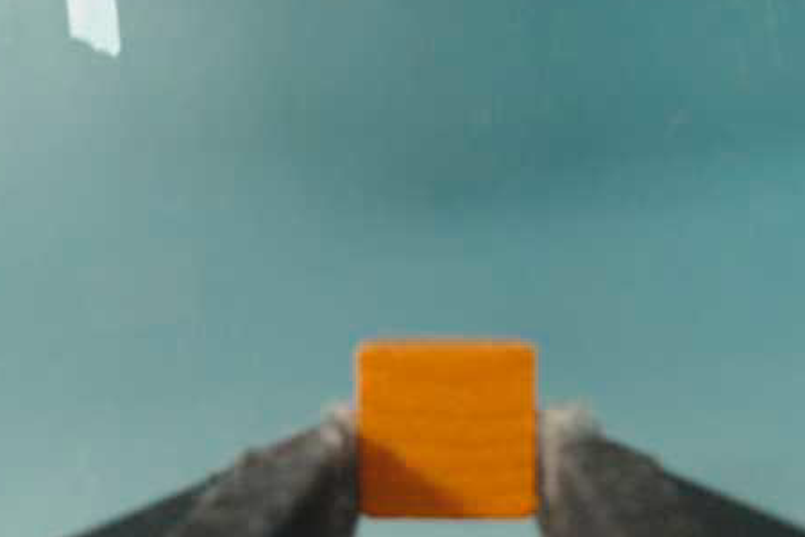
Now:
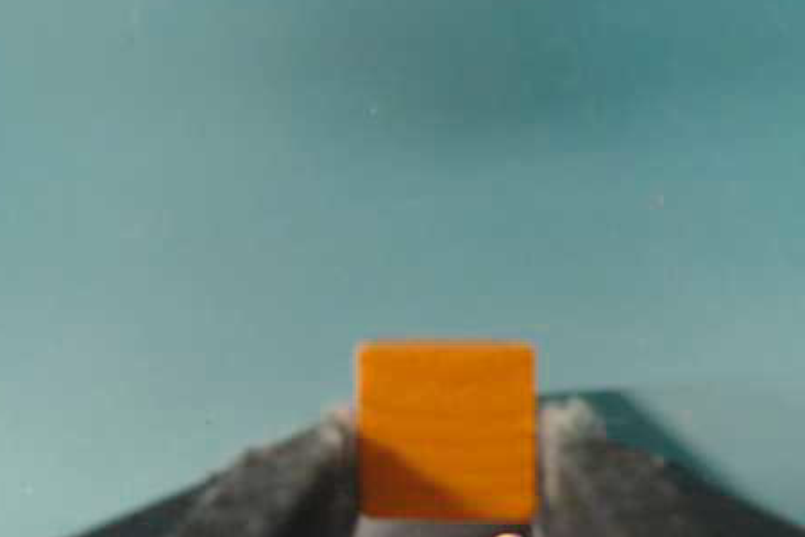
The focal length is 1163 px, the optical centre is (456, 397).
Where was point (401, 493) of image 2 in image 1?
moved
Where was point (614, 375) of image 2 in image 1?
out of view
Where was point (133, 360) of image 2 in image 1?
out of view
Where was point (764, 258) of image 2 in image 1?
out of view
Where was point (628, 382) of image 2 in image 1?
out of view
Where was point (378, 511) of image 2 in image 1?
on the gripper
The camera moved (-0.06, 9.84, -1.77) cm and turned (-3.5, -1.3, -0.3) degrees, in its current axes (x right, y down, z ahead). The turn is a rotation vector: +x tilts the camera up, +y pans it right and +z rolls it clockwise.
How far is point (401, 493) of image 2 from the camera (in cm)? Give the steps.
Match in image 1: it moved, so can't triangulate
Depth ≈ 15.3 cm
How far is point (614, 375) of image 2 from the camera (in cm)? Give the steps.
Match in image 1: out of view, so can't triangulate
Depth ≈ 31.1 cm
